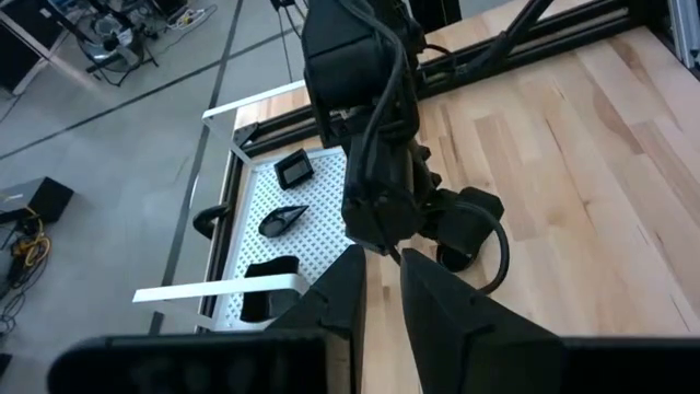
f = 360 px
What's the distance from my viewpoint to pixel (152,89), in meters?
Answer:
3.236 m
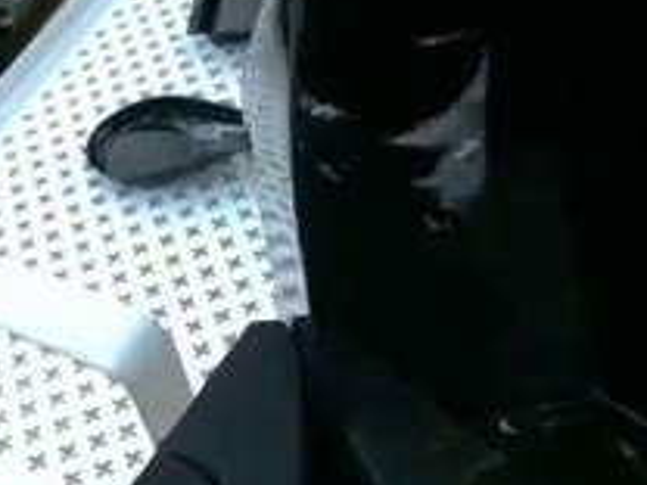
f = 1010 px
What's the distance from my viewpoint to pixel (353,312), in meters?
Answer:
0.119 m
